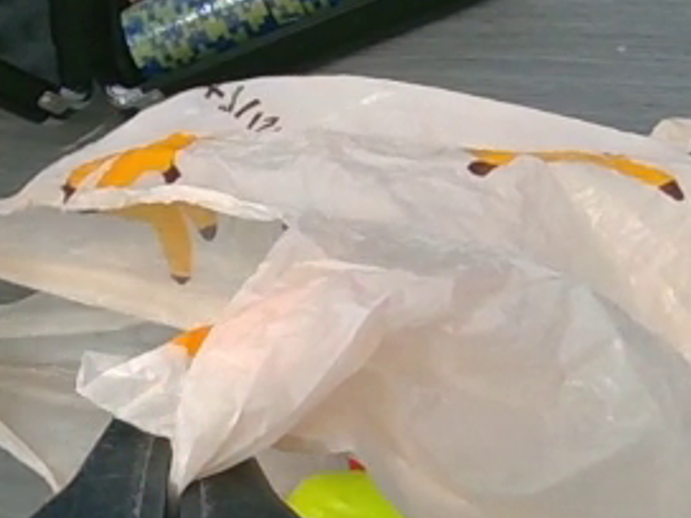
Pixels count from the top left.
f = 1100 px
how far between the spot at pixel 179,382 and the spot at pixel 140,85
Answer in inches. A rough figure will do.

16in.

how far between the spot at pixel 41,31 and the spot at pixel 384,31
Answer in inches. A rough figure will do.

6in.

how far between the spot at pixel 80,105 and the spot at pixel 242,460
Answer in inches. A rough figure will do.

16in.

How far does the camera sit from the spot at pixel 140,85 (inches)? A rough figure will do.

20in.

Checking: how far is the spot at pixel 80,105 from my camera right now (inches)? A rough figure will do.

20in.

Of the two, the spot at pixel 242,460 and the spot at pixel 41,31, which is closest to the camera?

The spot at pixel 242,460.

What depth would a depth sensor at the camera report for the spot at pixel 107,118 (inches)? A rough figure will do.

21in.

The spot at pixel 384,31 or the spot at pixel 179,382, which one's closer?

The spot at pixel 179,382.

